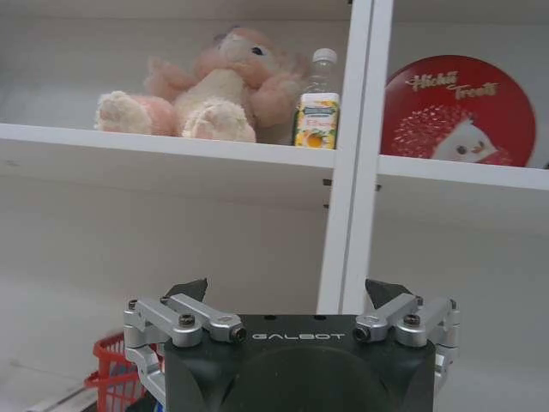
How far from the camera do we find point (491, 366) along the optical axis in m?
0.469

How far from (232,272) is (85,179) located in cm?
29.6

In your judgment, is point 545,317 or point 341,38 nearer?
point 545,317

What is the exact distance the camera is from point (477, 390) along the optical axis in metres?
0.467

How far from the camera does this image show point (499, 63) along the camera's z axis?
1.761 ft

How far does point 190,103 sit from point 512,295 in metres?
0.531

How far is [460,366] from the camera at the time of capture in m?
0.476

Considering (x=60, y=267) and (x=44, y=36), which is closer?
(x=60, y=267)

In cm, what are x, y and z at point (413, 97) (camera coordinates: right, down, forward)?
(20.3, -15.8, 47.4)

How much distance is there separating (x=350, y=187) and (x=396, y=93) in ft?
0.837

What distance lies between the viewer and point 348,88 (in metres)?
0.317

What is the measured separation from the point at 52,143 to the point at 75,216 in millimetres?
290

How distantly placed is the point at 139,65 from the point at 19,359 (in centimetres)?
57.0

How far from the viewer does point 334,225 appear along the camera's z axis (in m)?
0.297

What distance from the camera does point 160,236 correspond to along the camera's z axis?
1.888ft

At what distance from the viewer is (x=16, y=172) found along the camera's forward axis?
0.592 meters

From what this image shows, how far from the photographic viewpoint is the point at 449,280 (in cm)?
49.7

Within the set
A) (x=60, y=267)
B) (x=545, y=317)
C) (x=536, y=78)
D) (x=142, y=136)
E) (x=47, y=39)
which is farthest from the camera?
(x=47, y=39)

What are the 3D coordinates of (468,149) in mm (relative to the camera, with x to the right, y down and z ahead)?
(267, -80, 447)

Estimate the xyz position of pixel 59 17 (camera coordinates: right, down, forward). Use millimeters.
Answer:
(-438, -399, 693)

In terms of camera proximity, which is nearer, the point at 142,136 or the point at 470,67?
the point at 142,136

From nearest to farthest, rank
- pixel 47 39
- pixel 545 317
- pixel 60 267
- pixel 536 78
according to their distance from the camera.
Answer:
pixel 545 317 → pixel 536 78 → pixel 60 267 → pixel 47 39

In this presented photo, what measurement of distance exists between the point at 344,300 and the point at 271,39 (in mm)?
508
